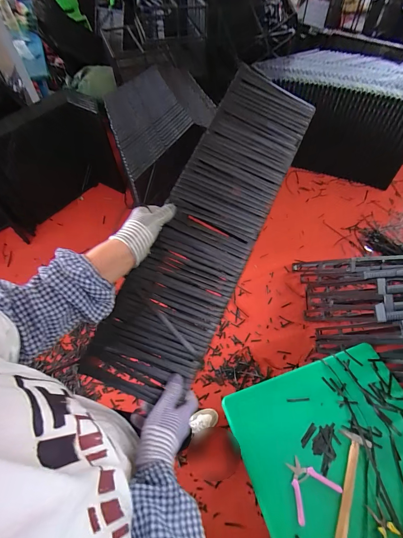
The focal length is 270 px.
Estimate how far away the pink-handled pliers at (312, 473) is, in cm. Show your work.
Edges: (294, 457), (302, 526)
True size across the view ≈ 19.9 cm
Size in pixels = √((302 - 294)² + (526 - 457)²) = 69 px
Depth = focal length · true size / size in pixels = 270 · 19.9 / 69 = 77.9 cm
